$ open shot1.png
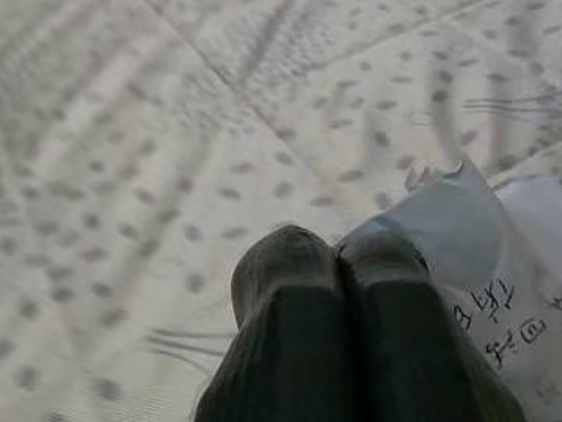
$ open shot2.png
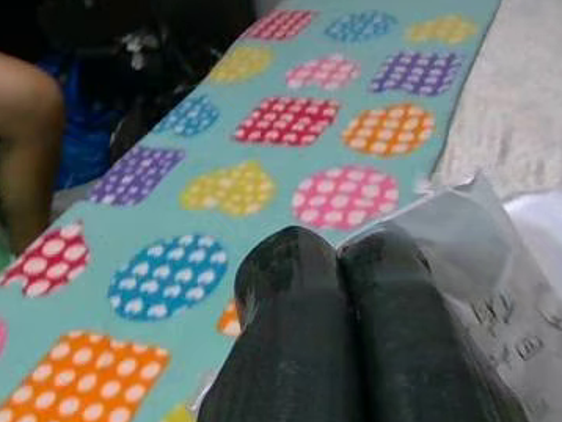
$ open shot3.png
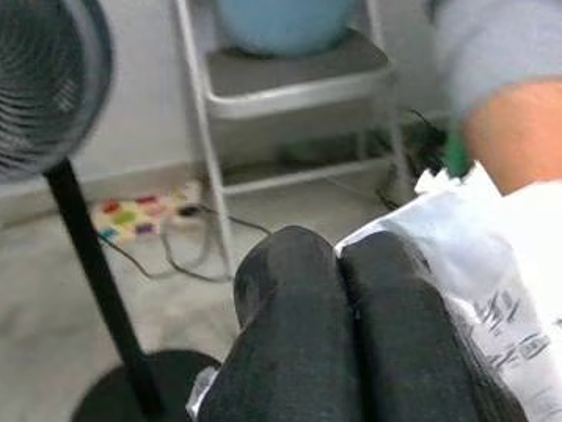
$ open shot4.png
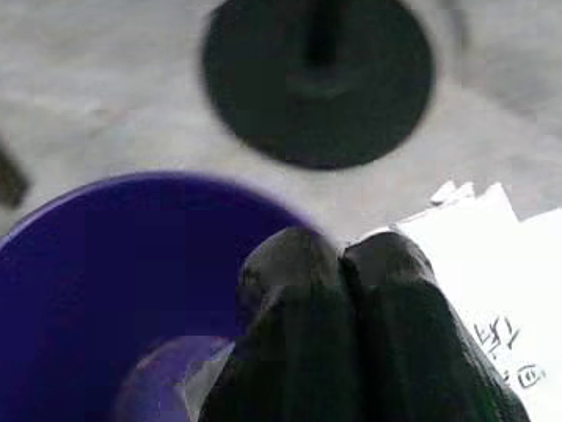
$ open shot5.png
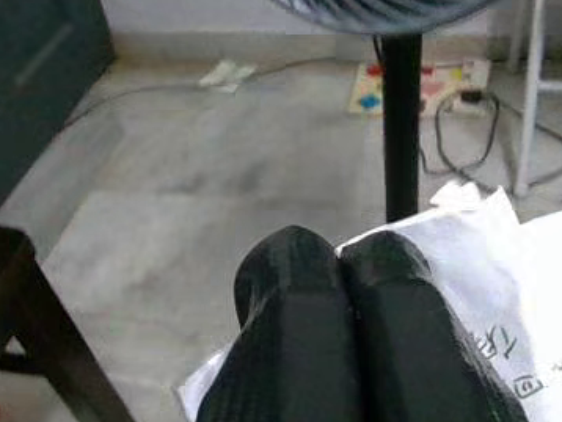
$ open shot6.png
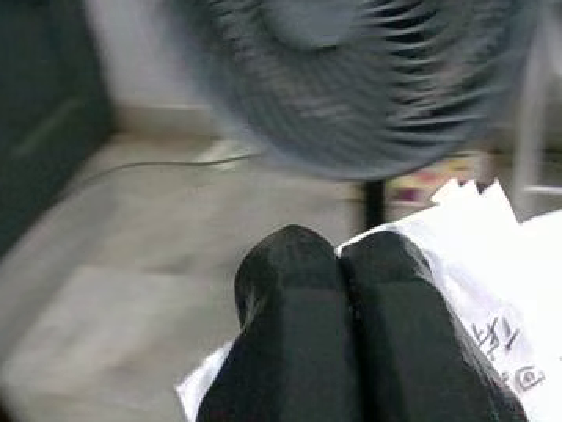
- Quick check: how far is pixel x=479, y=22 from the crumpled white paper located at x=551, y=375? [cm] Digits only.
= 31.0
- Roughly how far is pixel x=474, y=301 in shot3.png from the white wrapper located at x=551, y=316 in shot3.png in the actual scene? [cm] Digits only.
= 1.1
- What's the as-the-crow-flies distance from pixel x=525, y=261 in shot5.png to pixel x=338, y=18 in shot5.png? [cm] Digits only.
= 37.9
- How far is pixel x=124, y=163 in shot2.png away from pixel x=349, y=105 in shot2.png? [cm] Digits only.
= 33.9
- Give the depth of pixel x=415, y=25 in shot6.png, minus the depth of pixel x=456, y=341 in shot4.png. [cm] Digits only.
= 31.7
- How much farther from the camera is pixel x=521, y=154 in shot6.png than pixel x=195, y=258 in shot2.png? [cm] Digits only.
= 26.5
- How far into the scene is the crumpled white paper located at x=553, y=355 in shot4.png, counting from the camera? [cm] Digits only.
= 10.7
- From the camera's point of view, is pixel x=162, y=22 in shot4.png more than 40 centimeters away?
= Yes
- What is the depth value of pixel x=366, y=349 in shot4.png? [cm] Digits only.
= 6.9
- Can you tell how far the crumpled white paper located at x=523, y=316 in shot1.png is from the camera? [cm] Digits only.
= 10.4
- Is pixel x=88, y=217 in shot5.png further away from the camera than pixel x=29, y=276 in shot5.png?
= Yes
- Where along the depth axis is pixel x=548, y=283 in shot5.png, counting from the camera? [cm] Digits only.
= 10.8
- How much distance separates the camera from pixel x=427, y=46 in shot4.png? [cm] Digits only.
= 79.2
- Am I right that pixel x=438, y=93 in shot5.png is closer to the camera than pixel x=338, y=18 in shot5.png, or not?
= No
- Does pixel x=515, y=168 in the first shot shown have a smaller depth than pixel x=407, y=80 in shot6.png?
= Yes
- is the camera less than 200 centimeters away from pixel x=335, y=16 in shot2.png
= Yes
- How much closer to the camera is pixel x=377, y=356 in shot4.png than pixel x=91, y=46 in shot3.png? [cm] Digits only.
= 55.2
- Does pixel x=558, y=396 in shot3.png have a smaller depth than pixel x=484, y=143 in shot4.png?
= Yes
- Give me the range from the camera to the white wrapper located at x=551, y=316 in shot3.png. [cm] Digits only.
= 8.9
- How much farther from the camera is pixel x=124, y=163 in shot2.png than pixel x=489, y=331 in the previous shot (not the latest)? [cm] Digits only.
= 81.1
